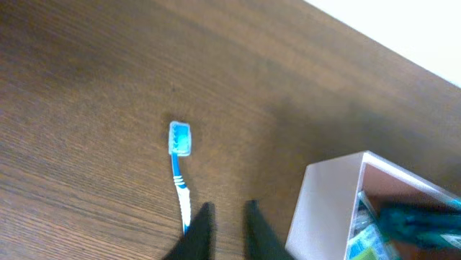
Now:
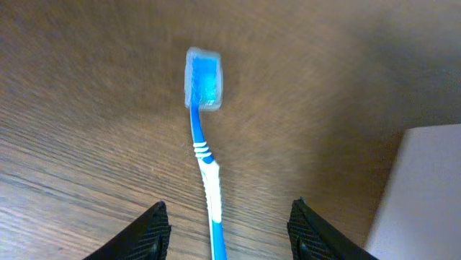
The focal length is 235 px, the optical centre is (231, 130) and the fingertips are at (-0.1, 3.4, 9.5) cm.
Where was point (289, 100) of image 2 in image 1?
[233, 150]
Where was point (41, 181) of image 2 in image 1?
[74, 204]
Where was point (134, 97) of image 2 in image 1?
[136, 149]
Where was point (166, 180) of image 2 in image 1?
[156, 201]
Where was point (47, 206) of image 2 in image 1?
[76, 220]
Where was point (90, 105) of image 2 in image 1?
[108, 154]
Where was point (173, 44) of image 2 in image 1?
[161, 117]
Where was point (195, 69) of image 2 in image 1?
[175, 133]
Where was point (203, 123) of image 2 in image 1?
[180, 164]
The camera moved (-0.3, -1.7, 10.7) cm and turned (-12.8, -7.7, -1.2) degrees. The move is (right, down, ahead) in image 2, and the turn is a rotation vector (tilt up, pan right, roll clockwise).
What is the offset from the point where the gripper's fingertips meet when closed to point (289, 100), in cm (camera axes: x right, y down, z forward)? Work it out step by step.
In image 1: (233, 150)
Lens distortion: small
Corrected for the turn = (233, 150) rotated by (12.8, 7.7, 1.2) degrees = (265, 97)
Disparity in x = 265 − 289 = -24 px
Pixels from centre = 265 − 231 = 34 px
Depth = (focal length × move right − pixels from centre × move ahead) / disparity = (235 × (-0.3) − 34 × 10.7) / (-24) = (-70.5 − 363.8) / (-24) = -434.3 / (-24) = 18.1 cm
Right of the camera = (x − centre x) × depth / focal length = (289 − 231) × 18.1 / 235 = 4.5 cm
Down from the camera = (y − centre y) × depth / focal length = (100 − 130) × 18.1 / 235 = -2.3 cm
Offset = (right, down, depth) − fingertips = (4.5, -2.3, 18.1) − (-0.1, 3.4, 9.5) = (4.6, -5.7, 8.6) cm
Between the fingers? no
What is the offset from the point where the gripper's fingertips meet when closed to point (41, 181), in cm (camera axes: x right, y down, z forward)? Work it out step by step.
In image 1: (74, 204)
Lens distortion: small
Corrected for the turn = (74, 204) rotated by (12.8, 7.7, 1.2) degrees = (120, 143)
Disparity in x = 120 − 41 = 79 px
Pixels from centre = 120 − 231 = -111 px
Depth = (focal length × move right − pixels from centre × move ahead) / disparity = (235 × (-0.3) − (-111) × 10.7) / 79 = (-70.5 − (-1187.7)) / 79 = 1117.2 / 79 = 14.1 cm
Right of the camera ≈ -11.6 cm
Down from the camera ≈ 3.1 cm
Offset = (right, down, depth) − fingertips = (-11.6, 3.1, 14.1) − (-0.1, 3.4, 9.5) = (-11.5, -0.3, 4.6) cm
Between the fingers? no
